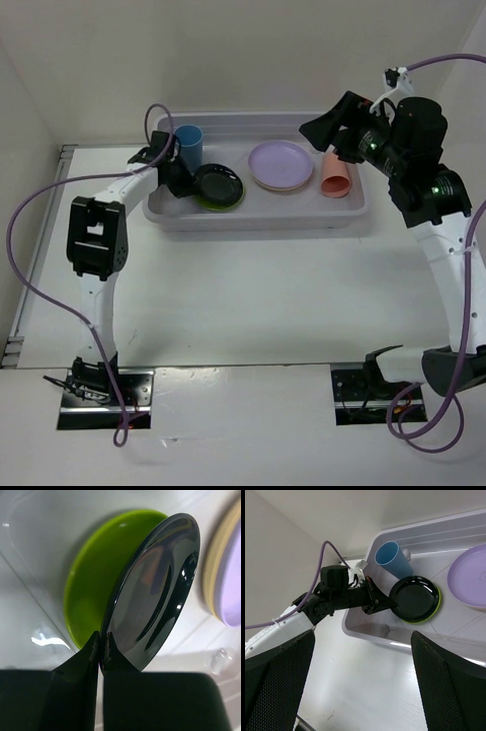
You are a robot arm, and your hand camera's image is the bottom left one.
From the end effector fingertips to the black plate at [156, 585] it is 7 cm.
